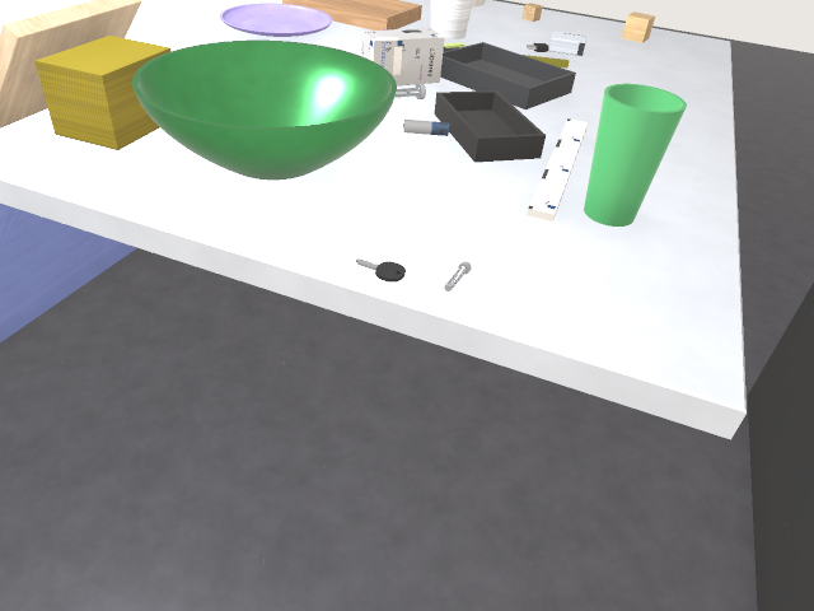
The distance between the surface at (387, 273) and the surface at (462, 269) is 5.9 centimeters.
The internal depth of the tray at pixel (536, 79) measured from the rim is 2.3 centimeters.
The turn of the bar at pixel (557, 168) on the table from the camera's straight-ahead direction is 17°.
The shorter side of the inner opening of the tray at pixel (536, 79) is 9.9 centimeters.
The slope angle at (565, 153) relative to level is 0°.
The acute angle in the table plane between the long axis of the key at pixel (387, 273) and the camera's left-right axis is 26°.
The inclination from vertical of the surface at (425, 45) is 1°.
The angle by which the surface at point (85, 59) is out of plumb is 90°.
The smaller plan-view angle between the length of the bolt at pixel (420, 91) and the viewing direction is 62°.
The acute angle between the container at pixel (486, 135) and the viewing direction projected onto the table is 20°.
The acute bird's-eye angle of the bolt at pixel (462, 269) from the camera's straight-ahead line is 24°.
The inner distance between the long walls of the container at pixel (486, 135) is 6.9 centimeters.
